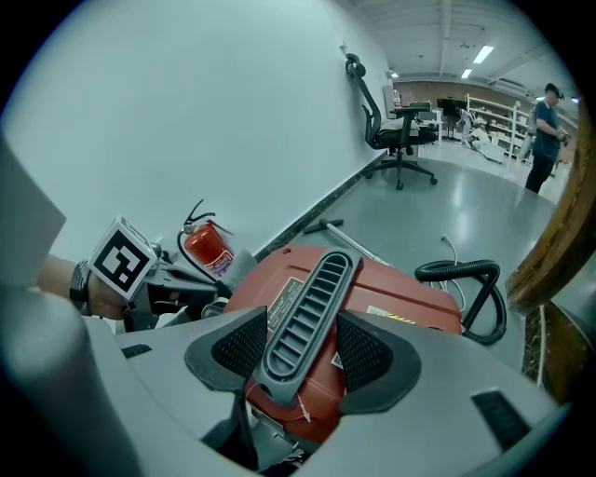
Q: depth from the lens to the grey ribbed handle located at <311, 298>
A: 10.2cm, roughly.
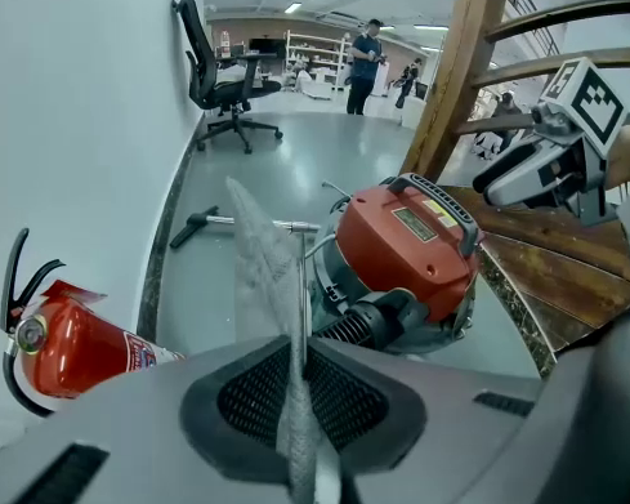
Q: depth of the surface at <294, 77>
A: 397.7cm, roughly.
